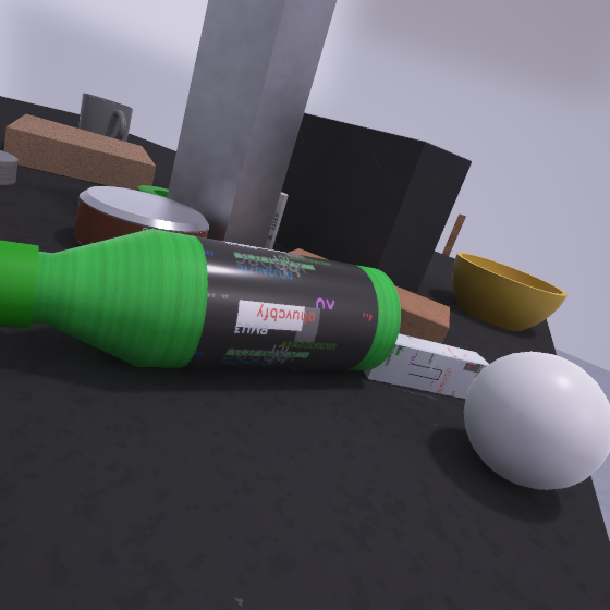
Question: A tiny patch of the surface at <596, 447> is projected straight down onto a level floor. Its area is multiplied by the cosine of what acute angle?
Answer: 77 deg

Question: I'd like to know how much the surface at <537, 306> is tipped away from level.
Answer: 76 deg

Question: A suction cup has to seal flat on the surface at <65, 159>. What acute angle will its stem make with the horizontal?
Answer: 0 deg

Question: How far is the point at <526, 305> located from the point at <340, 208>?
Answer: 19.5 cm

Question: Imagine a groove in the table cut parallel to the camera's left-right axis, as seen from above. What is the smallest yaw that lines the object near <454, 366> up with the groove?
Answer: 9 deg

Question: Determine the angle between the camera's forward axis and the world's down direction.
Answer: 71 deg

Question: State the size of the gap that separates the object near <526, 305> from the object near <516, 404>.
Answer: 22.0 cm

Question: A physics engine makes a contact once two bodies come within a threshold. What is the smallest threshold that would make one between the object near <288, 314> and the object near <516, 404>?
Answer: 4.0 cm

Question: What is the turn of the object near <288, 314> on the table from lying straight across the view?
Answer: 28 deg

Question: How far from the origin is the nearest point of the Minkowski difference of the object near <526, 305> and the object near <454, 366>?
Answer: 17.7 cm

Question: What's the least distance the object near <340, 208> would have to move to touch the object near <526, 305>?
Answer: 6.5 cm

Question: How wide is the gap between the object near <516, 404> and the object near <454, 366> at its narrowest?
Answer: 3.1 cm

